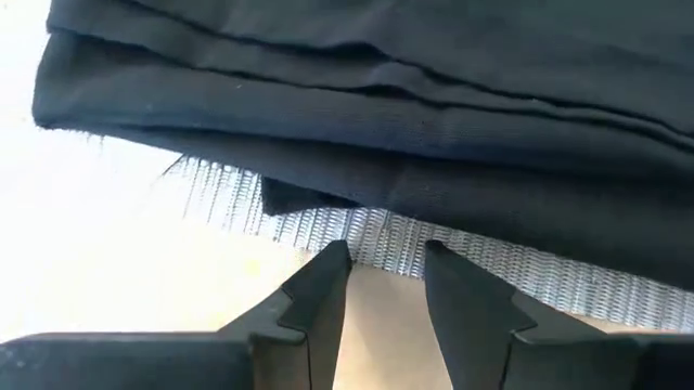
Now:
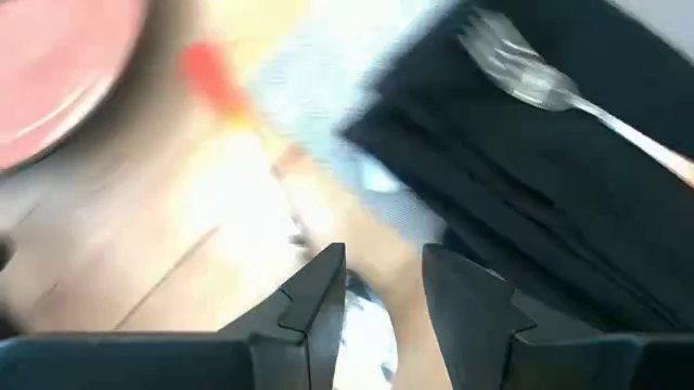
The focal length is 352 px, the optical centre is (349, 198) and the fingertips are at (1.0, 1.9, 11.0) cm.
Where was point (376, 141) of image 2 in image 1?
[72, 103]
